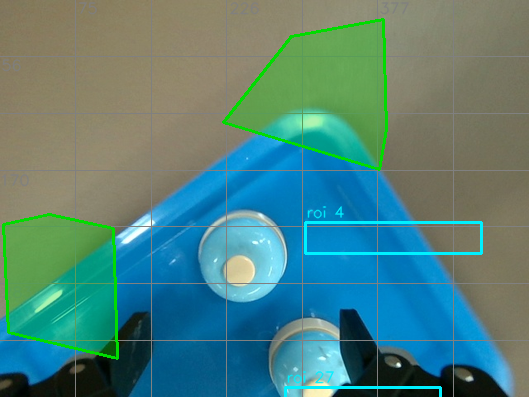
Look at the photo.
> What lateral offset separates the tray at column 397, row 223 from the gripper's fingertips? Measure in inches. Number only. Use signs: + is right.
3.9
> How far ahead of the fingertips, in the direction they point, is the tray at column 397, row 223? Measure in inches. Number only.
2.1
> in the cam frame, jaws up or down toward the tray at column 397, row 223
up
